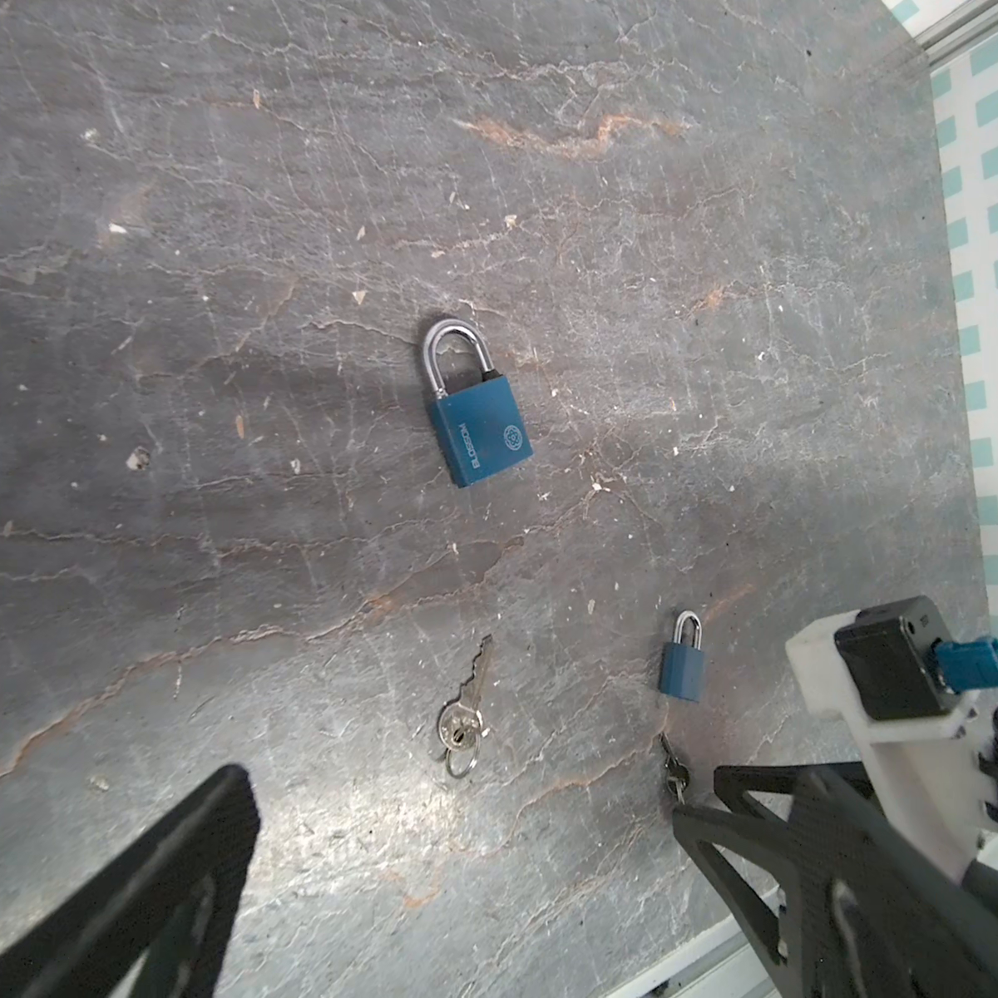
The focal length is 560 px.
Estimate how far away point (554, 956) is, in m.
0.237
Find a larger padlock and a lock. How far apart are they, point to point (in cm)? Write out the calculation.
Larger padlock: pixel (479, 427), depth ≈ 22.7 cm
Lock: pixel (684, 656), depth ≈ 28.8 cm
Difference across the image ≈ 14.6 cm
Depth difference = 28.8 - 22.7 = 6.1 cm
Straight-line distance = √(difference across the image² + depth difference²) = √(14.6² + 6.1²) = 15.8 cm
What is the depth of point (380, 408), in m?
0.219
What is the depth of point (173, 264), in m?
0.183
